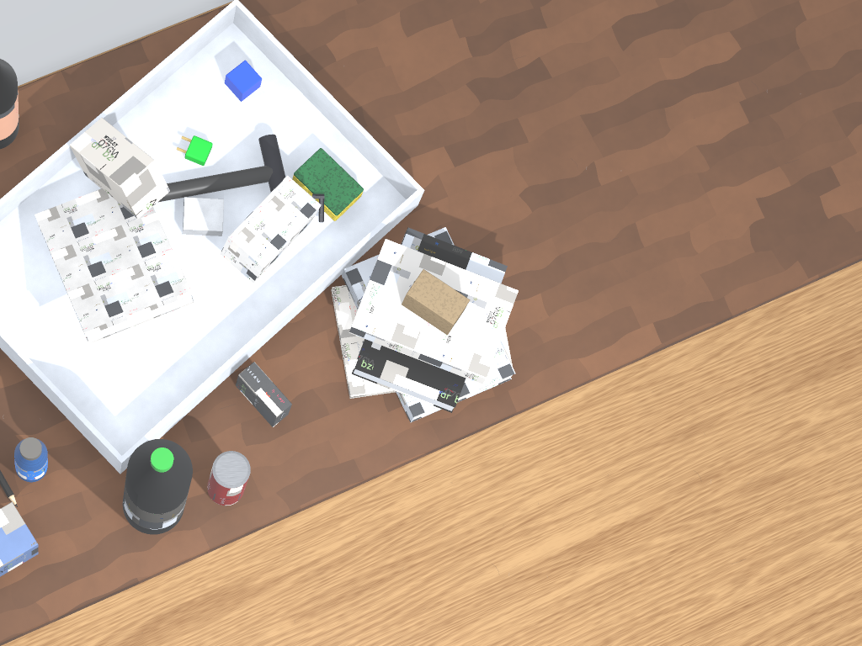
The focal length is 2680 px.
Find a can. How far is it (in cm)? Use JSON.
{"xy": [228, 478], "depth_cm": 371.0}
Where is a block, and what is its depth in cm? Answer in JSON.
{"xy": [203, 216], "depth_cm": 391.2}
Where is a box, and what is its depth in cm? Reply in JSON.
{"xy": [435, 302], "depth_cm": 377.0}
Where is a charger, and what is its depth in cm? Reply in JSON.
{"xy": [197, 150], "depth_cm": 394.2}
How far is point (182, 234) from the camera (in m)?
3.928
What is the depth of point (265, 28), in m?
3.952
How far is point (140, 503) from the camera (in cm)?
362.8
